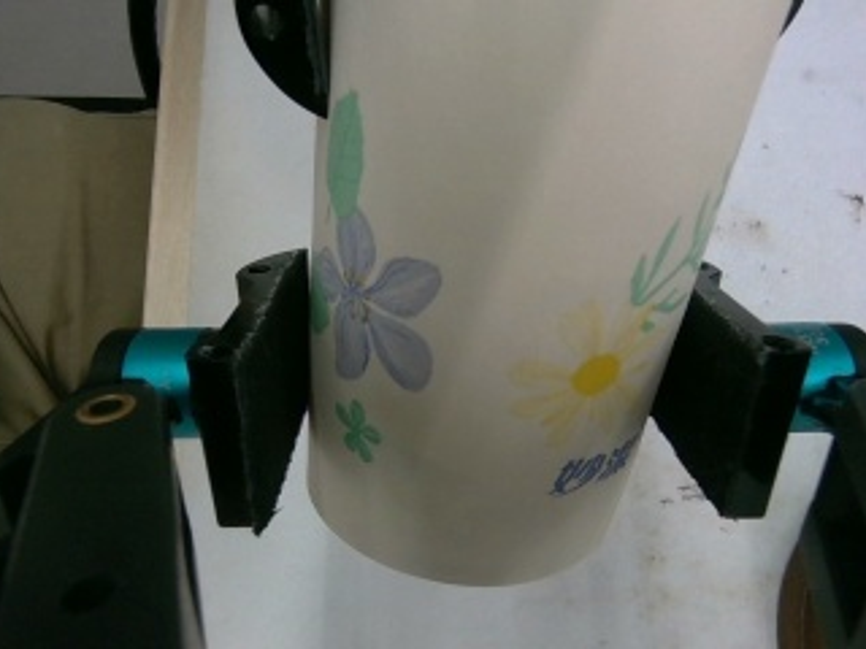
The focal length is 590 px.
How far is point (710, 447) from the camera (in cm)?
7.4
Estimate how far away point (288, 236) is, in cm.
20.0
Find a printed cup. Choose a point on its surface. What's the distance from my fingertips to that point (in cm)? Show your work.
Where the fingertips would meet: at (470, 358), depth ≈ 11.2 cm
Printed cup: at (512, 271), depth ≈ 5.6 cm
Ahead = object depth - fingertip depth = 5.6 - 11.2 = -5.6 cm
Right of the fingertips ≈ 0.0 cm
Down from the fingertips ≈ -1.2 cm
Straight-line distance = √(ahead² + right² + down²) = √((-5.6)² + 0.0² + (-1.2)²) = 5.7 cm
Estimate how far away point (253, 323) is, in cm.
7.1
